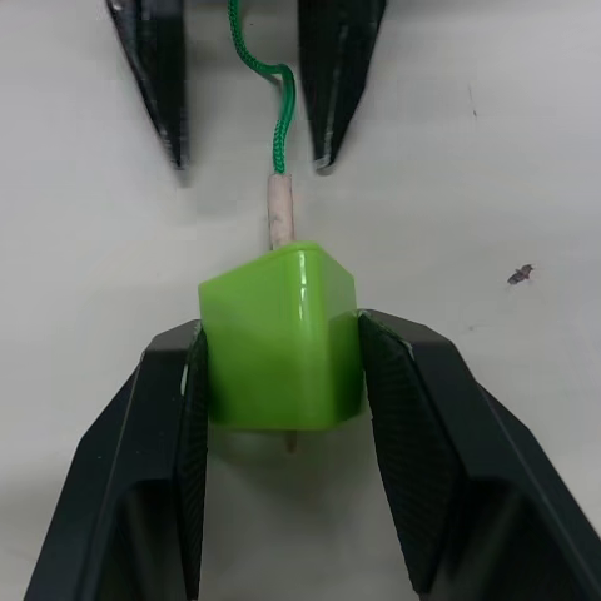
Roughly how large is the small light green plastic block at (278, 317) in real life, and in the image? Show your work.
Actual size ≈ 3.0 cm
Endpoints: (273, 251), (289, 430)
Size in pixels = √((289 − 273)² + (430 − 251)²) = 180 px
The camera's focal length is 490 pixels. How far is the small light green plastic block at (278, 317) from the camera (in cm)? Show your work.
Depth = focal length × actual size ÷ size in pixels = 490 × 3.0 ÷ 180 = 8.2 cm
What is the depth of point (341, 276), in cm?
9.3
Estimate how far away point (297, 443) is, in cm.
9.7
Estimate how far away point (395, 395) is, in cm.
7.7
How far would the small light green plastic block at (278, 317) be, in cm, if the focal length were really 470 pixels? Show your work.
Depth = focal length × actual size ÷ size in pixels = 470 × 3.0 ÷ 180 = 7.8 cm
